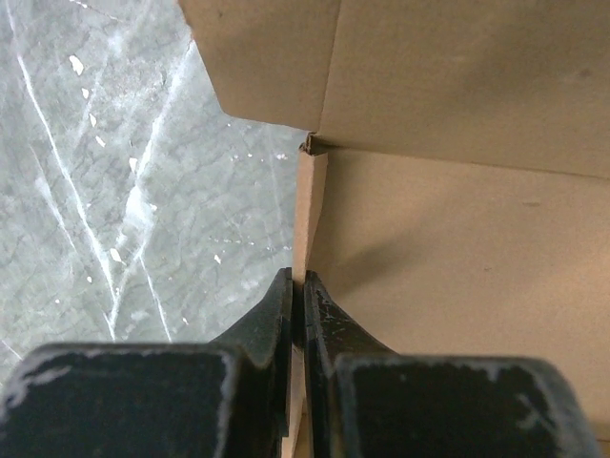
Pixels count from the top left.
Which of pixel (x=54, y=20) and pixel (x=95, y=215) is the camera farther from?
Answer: Pixel (x=95, y=215).
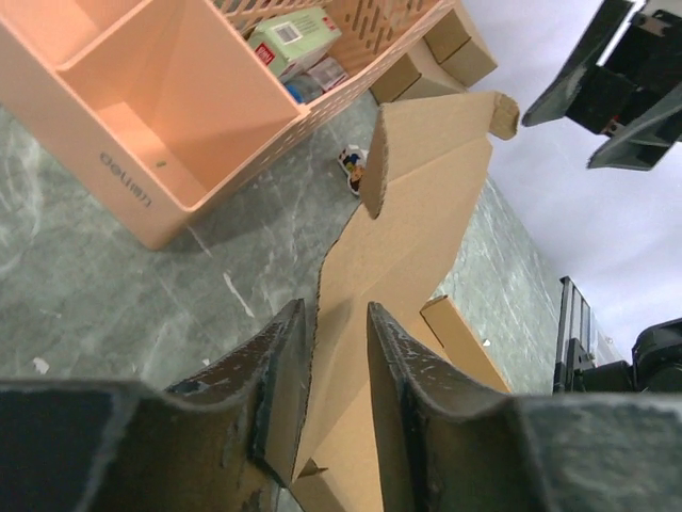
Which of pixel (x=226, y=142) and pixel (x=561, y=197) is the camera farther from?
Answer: Pixel (x=561, y=197).
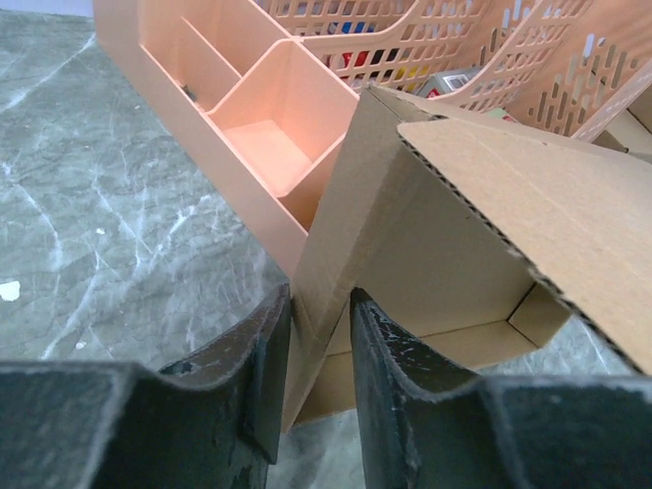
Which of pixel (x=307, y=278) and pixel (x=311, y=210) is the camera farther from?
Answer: Pixel (x=311, y=210).
